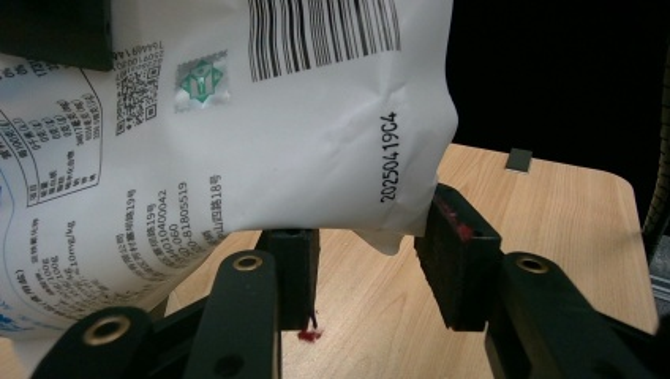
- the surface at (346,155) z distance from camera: 68 millimetres
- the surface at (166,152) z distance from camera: 74 millimetres
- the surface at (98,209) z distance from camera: 73 millimetres
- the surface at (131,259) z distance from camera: 75 millimetres
